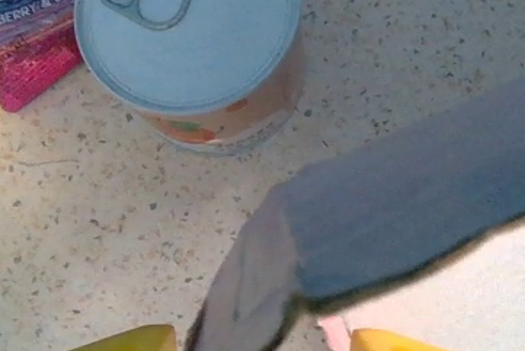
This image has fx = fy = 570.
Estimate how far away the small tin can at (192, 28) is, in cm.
18.8
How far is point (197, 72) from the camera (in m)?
0.181
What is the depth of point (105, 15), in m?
0.189
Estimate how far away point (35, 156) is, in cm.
24.5
